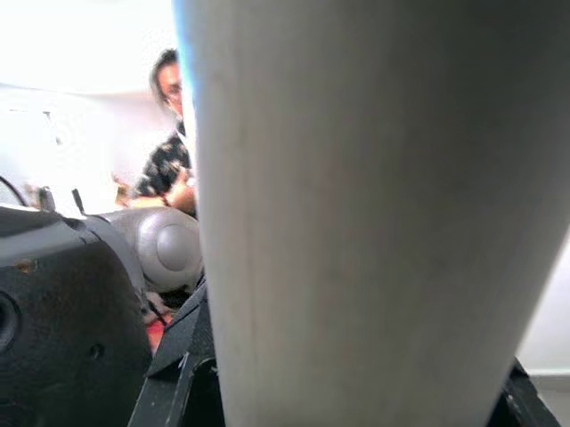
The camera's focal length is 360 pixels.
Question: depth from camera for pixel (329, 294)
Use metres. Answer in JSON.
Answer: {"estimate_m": 0.05}

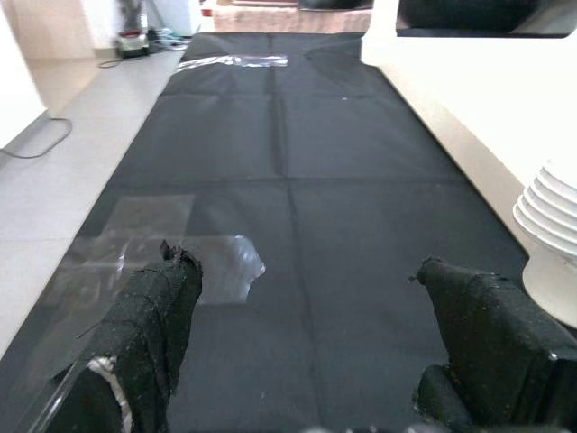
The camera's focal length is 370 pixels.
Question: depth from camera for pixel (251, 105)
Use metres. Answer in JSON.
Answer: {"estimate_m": 0.44}

